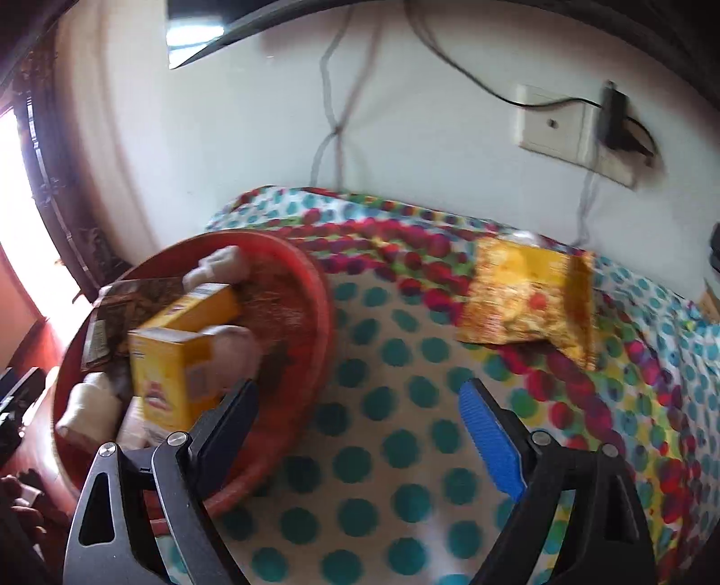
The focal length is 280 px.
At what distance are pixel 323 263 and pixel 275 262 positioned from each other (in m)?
0.053

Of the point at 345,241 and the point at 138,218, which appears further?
the point at 138,218

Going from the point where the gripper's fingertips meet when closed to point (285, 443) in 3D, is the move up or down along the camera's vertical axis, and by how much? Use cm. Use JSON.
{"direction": "down", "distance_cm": 3.5}

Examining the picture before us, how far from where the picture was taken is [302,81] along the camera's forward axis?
0.311 meters

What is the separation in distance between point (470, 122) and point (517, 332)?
0.856 ft

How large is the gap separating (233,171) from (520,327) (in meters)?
0.581

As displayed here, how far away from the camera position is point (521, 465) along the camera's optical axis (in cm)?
5.8

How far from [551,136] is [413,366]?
310mm

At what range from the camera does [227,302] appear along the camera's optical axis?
8.68 inches

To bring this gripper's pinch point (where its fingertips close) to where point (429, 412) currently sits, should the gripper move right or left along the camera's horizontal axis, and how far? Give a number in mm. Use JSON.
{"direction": "right", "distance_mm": 46}

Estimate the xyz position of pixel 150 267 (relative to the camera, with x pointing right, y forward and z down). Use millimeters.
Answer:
(-273, 287, -50)

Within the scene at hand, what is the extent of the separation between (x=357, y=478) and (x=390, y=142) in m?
0.387

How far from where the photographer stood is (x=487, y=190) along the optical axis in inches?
12.63

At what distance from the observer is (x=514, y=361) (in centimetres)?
19.2

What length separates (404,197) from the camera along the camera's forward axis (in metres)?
0.389

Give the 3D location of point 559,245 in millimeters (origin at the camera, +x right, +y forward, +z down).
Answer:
(273, 297, -81)

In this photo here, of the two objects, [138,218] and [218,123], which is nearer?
[218,123]

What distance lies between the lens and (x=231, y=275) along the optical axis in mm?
264

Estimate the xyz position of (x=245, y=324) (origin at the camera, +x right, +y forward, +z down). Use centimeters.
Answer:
(-10.5, 24.2, 1.7)

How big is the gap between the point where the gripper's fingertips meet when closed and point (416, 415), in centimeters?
6.6

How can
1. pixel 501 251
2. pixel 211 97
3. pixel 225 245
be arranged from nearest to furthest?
1. pixel 501 251
2. pixel 225 245
3. pixel 211 97

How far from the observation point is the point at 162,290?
9.27 inches

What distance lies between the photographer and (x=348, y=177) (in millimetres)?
405

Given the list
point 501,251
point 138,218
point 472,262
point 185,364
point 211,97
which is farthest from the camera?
point 138,218

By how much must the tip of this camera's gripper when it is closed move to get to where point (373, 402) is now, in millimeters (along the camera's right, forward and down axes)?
(9, 52, 29)

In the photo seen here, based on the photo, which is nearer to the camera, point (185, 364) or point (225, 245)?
point (185, 364)

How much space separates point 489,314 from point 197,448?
22.0 centimetres
